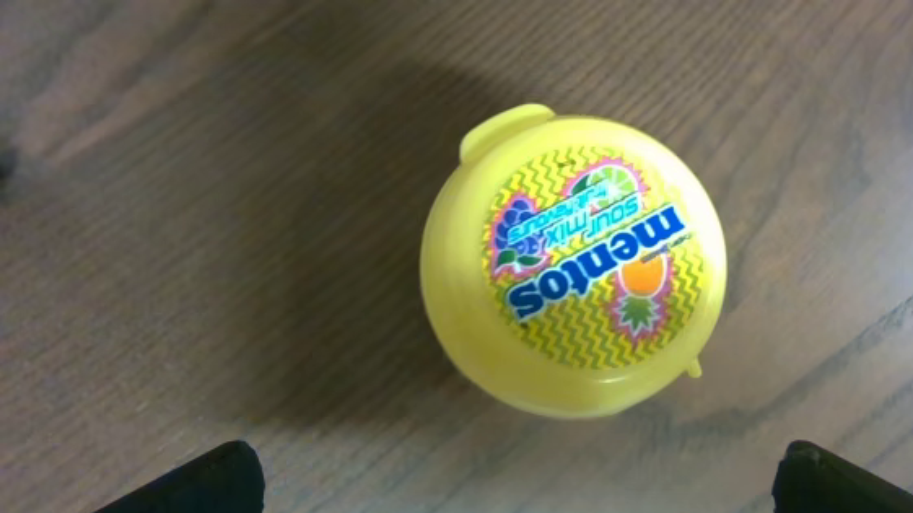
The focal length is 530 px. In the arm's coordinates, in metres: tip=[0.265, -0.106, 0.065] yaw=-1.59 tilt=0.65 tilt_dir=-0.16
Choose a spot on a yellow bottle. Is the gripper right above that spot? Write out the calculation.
Yellow bottle: pixel (573, 258)
Going straight down, the gripper lands at: (490, 449)
Error right in the picture ≈ 0.007 m
Error up in the picture ≈ 0.037 m
Picture right, in the arm's axes = (cos(yaw), sin(yaw)) = (cos(-1.59), sin(-1.59)) = (-0.019, -1.000)
Picture up, in the arm's axes = (-sin(yaw), cos(yaw)) = (1.000, -0.019)
Move = error right * picture right + error up * picture up = 0.007 * (-0.019, -1.000) + 0.037 * (1.000, -0.019) = (0.037, -0.008) m
New position = tip + move = (0.265, -0.106) + (0.037, -0.008) = (0.302, -0.114) m
Length of the move = sqrt(0.037^2 + (-0.008)^2) = 0.038 m
Lined up (within 0.02 m)? 0.038 >= 0.02, so no
